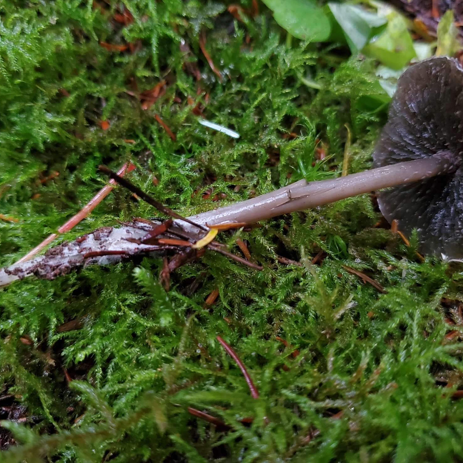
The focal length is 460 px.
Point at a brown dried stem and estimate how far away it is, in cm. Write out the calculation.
Location: (240, 366)
Opposite edges: (218, 335), (258, 398)
Apparent span = sqrt((258 - 218)**2 + (398 - 335)**2) = 75 px
True span ~ 1.3 cm
Distance from the camera = focal length * true span / apparent span = 460 * 1.3 / 75 = 8.0 cm
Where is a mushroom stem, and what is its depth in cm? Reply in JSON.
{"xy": [234, 213], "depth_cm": 9.2}
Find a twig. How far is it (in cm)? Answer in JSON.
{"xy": [32, 252], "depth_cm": 9.6}
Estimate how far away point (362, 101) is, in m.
0.115
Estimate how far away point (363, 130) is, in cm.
11.7
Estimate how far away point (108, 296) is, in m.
0.092
